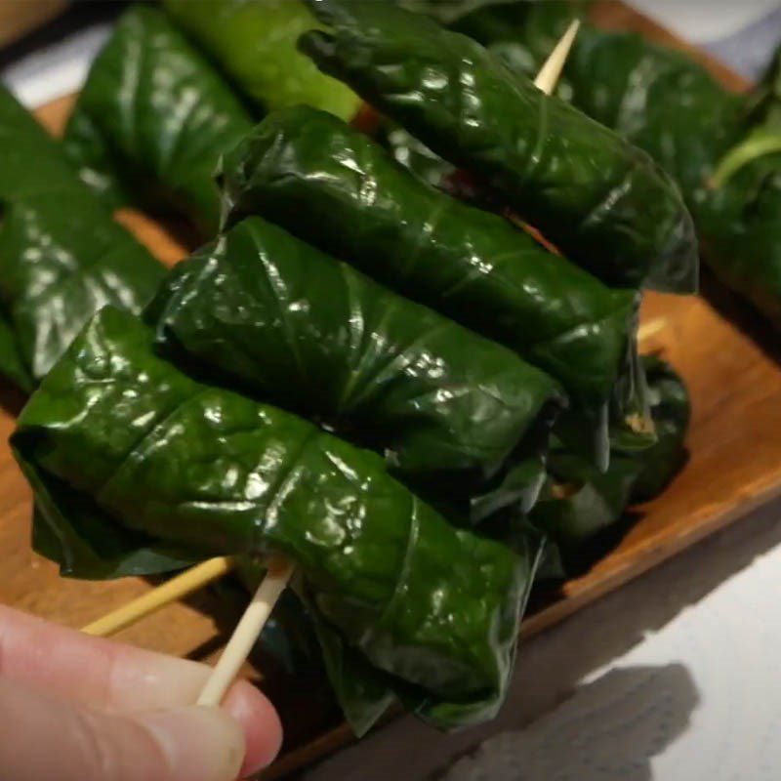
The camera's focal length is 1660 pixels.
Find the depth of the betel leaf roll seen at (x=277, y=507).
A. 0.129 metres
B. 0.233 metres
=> B.
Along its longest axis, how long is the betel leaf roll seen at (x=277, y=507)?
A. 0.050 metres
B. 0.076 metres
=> B.
